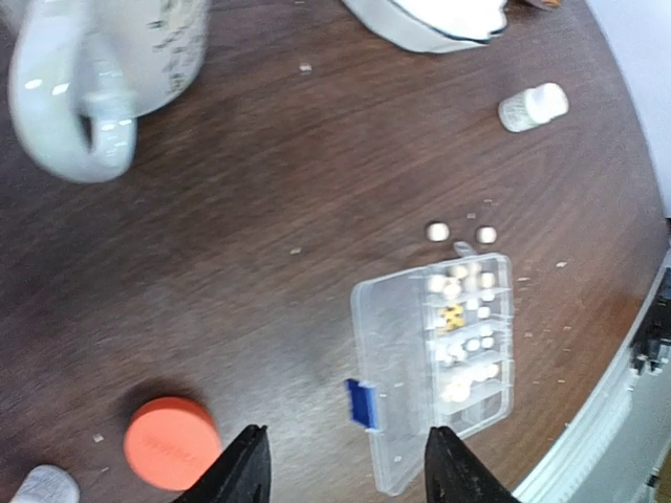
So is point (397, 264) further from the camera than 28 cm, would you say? No.
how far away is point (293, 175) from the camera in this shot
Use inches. Somewhere near 7.6 in.
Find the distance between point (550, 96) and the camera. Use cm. Around 21.2 cm.
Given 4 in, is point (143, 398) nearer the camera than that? No.
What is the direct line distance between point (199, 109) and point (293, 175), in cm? I get 6.6 cm.
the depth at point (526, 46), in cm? Roughly 27.7 cm.
